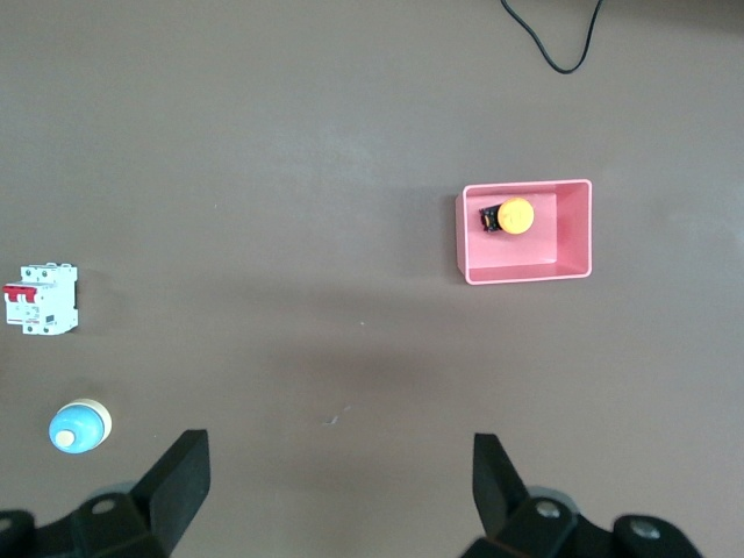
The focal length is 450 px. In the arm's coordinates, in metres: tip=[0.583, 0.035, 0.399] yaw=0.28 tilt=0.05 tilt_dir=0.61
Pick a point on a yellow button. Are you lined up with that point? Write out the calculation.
Yellow button: at (515, 215)
Spot straight below the gripper: (349, 296)
Offset right in the picture ≈ 0.180 m
Offset up in the picture ≈ 0.094 m
Picture right, in the arm's axes = (cos(yaw), sin(yaw)) = (cos(0.28), sin(0.28)) = (0.961, 0.276)
Picture up, in the arm's axes = (-sin(yaw), cos(yaw)) = (-0.276, 0.961)
Move = offset right * picture right + offset up * picture up = 0.180 * (0.961, 0.276) + 0.094 * (-0.276, 0.961) = (0.147, 0.140) m
Goal = tip + move = (0.583, 0.035) + (0.147, 0.140) = (0.730, 0.175) m
Length of the move = sqrt(0.147^2 + 0.140^2) = 0.203 m
Lined up (within 0.02 m)? 0.203 >= 0.02, so no
